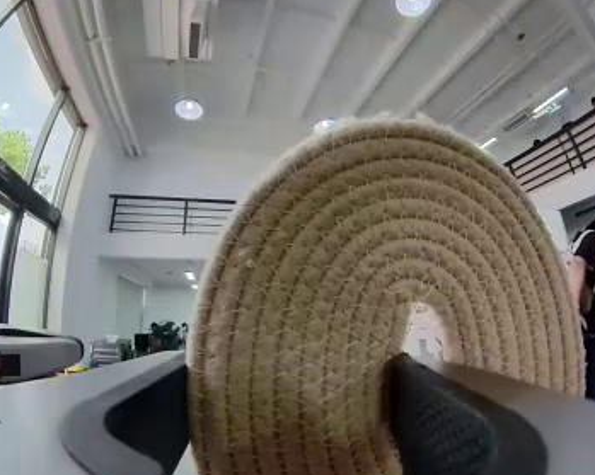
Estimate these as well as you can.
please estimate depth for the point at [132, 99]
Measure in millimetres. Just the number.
4809
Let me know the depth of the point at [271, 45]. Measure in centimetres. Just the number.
436.6
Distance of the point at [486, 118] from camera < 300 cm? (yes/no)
no
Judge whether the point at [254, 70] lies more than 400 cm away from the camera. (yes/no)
yes
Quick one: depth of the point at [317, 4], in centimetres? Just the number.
362.9
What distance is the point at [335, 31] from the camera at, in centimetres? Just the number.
412.0
